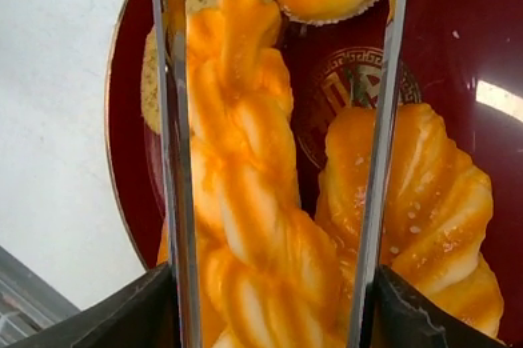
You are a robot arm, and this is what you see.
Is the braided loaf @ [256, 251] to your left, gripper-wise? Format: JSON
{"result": true}
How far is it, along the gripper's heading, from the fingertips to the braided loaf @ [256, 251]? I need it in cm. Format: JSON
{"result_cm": 4.4}
